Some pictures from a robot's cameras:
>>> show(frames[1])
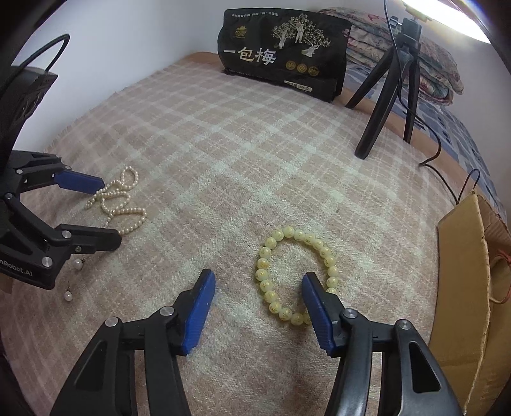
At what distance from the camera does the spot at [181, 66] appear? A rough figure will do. From where the picture was taken, the spot at [181, 66] is about 13 in away.
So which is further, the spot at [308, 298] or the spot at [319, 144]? Measured from the camera, the farther of the spot at [308, 298] and the spot at [319, 144] is the spot at [319, 144].
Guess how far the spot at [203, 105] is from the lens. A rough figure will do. The photo places the spot at [203, 105] at a depth of 9 in.
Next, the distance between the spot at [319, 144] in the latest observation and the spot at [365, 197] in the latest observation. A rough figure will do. The distance from the spot at [319, 144] in the latest observation to the spot at [365, 197] in the latest observation is 3 in.
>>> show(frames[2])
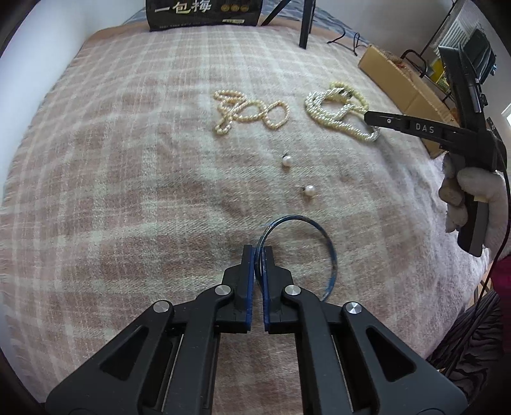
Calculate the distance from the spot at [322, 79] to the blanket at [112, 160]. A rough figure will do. A string stretched from the spot at [322, 79] to the blanket at [112, 160] would measure 11 in.
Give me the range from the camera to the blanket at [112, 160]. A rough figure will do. The camera is separated from the blanket at [112, 160] by 5 in.
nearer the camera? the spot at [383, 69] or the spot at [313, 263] For the spot at [383, 69] versus the spot at [313, 263], closer to the camera is the spot at [313, 263].
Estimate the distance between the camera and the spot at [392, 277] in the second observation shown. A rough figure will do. The distance between the lens and the spot at [392, 277] in the second observation shown is 6 in.
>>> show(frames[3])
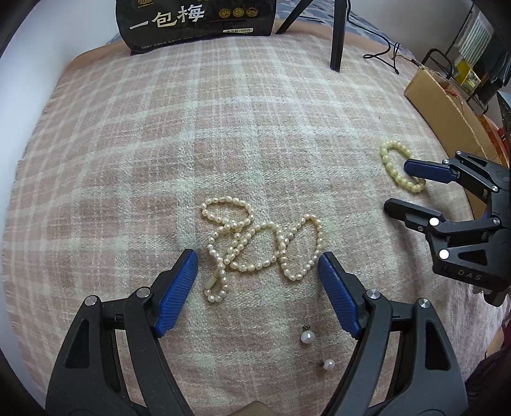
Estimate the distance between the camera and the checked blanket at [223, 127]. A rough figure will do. The camera is separated from the checked blanket at [223, 127] by 6 in.
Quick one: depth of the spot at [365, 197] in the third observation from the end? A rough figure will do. The camera's distance to the spot at [365, 197] in the third observation from the end comes out to 6 in.
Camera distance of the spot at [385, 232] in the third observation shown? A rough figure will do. Seen from the camera, the spot at [385, 232] in the third observation shown lies at a depth of 5 in.
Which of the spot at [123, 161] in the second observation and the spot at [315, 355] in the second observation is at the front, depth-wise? In the comparison between the spot at [123, 161] in the second observation and the spot at [315, 355] in the second observation, the closer to the camera is the spot at [315, 355] in the second observation.
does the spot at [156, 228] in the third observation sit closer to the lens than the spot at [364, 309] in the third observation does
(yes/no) no
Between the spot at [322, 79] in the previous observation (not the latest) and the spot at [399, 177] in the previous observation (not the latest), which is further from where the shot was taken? Comparing the spot at [399, 177] in the previous observation (not the latest) with the spot at [322, 79] in the previous observation (not the latest), the object at greater depth is the spot at [322, 79] in the previous observation (not the latest).
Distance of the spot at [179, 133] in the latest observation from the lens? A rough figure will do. The spot at [179, 133] in the latest observation appears at a camera distance of 6 in.
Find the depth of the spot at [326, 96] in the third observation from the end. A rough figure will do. The camera's distance to the spot at [326, 96] in the third observation from the end comes out to 10 in.
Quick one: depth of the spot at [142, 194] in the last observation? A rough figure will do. The scene depth at the spot at [142, 194] in the last observation is 5 in.
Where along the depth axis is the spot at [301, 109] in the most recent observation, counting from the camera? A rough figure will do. In camera coordinates, the spot at [301, 109] in the most recent observation has a depth of 6 in.
